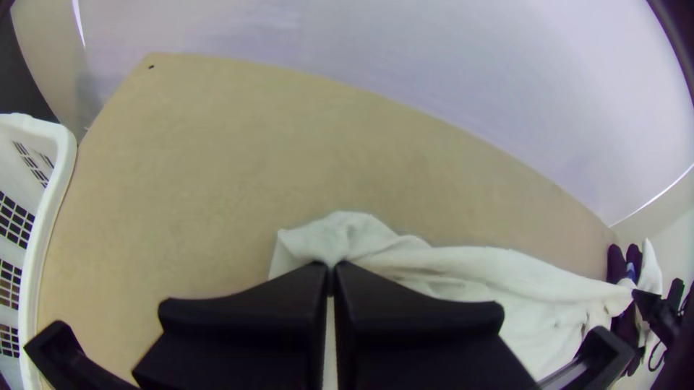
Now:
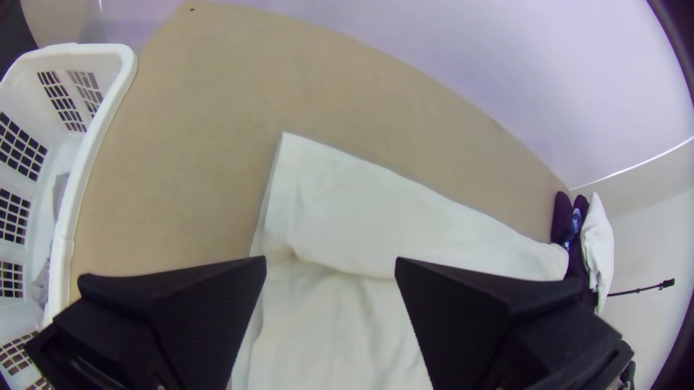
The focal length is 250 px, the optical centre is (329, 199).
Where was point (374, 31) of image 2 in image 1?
[404, 77]
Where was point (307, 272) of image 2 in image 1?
out of view
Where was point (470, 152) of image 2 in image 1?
[538, 244]
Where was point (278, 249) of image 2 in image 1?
out of view
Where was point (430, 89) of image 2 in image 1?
[488, 160]
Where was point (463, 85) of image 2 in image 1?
[511, 137]
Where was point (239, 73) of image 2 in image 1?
[198, 176]
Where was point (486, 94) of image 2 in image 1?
[536, 145]
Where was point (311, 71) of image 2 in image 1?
[317, 161]
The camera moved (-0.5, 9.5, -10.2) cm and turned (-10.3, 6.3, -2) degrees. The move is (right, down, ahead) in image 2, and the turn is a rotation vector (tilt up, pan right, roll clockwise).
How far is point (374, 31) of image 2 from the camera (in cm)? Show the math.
Same point in image 1: (404, 77)
Lens distortion: too large to triangulate
Depth ≈ 40.6 cm
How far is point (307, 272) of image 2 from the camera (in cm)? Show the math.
Same point in image 1: out of view, so can't triangulate
Depth ≈ 21.9 cm
